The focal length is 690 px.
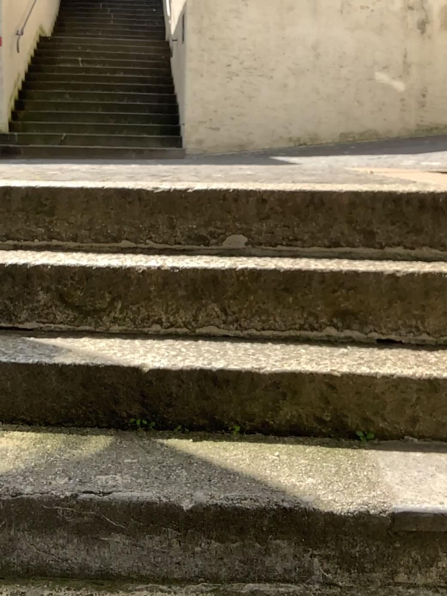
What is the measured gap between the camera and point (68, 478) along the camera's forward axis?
1291 millimetres

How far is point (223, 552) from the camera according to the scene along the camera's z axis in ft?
4.11

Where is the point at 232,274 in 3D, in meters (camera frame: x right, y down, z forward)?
(0.02, -0.06, 1.73)

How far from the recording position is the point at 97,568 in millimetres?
1260

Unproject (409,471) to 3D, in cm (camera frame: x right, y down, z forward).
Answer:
(35, 33, 133)

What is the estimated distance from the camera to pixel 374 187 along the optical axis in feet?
6.26

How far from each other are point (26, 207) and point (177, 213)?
0.45 meters

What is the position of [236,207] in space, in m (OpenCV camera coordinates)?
(0.04, -0.26, 1.95)

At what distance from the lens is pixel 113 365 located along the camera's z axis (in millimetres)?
1502

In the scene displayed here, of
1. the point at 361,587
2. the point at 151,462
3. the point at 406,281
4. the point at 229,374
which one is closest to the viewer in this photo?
the point at 361,587

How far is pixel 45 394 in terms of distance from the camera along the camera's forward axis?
4.99 feet

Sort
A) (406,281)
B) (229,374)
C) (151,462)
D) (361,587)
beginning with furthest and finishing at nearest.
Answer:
(406,281)
(229,374)
(151,462)
(361,587)

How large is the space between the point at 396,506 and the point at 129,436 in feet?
1.84

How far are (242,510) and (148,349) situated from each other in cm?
49

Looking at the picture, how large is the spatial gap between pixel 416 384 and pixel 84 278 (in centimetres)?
84

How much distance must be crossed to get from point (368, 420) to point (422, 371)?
0.15 m

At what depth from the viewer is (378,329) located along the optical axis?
172 centimetres

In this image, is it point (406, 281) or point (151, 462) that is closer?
point (151, 462)

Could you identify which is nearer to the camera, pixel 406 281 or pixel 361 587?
pixel 361 587

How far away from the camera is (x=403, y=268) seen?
5.62 ft

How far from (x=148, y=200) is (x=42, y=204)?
31 centimetres

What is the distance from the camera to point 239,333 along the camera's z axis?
173cm
